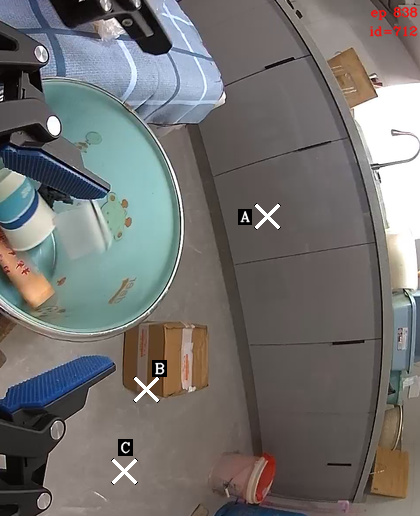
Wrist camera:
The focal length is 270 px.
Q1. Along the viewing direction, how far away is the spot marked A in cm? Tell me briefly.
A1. Looks like 114.5 centimeters.

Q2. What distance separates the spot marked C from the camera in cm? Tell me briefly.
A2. That's 65.3 centimeters.

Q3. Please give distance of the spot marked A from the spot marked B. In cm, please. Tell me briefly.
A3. About 83.1 centimeters apart.

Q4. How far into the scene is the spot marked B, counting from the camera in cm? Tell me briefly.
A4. 68.3 centimeters from the camera.

